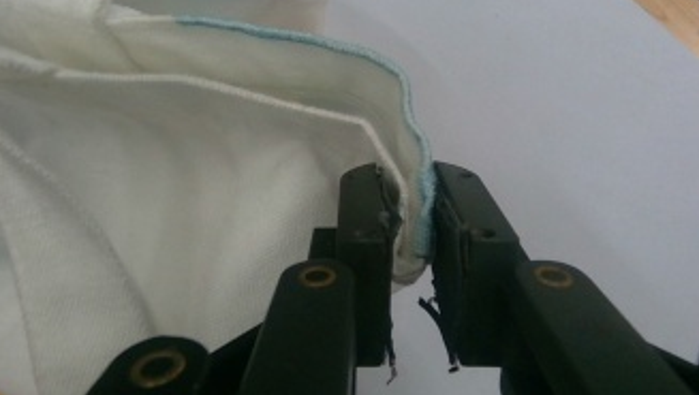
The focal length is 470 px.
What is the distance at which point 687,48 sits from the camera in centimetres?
25.3

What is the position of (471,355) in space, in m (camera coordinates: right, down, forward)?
(0.021, 0.027, 0.079)

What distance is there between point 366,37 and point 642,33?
160 mm

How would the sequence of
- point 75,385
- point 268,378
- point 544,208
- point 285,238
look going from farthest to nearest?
1. point 544,208
2. point 285,238
3. point 75,385
4. point 268,378

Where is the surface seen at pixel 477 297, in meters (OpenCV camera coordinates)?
(0.021, 0.016, 0.076)

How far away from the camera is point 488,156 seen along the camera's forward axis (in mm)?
231

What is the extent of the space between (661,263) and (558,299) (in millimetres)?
193

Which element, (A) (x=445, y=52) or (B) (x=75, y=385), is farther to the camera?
(A) (x=445, y=52)

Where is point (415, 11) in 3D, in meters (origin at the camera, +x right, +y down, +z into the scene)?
(0.038, -0.106, 0.258)

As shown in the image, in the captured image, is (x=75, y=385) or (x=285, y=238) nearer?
(x=75, y=385)

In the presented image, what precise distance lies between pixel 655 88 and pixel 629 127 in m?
0.03

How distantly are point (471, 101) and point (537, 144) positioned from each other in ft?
0.13

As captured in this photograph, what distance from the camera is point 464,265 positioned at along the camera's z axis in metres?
0.08

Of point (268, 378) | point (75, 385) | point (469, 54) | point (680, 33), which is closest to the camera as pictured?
point (268, 378)

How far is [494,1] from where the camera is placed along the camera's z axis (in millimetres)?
261

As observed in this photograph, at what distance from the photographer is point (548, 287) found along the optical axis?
67 mm

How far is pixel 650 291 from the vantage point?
211mm

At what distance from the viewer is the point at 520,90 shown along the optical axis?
9.55 inches

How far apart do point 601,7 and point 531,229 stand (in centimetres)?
14.7

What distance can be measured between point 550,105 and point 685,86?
0.08 meters

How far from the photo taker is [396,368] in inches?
7.84

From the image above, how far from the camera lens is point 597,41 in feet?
0.83

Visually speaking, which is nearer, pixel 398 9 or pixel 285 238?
pixel 285 238
